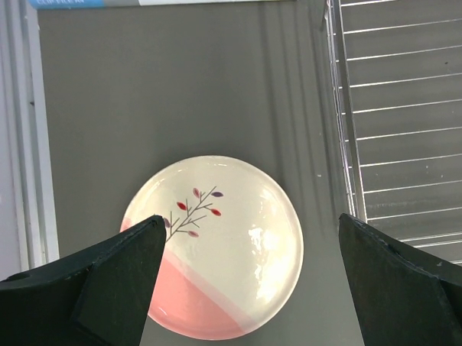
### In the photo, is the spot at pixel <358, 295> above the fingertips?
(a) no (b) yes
(a)

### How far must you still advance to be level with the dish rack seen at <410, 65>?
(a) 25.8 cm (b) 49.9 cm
(a)

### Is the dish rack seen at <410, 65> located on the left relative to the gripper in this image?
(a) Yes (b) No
(b)

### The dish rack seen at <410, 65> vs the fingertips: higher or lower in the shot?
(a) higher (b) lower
(a)

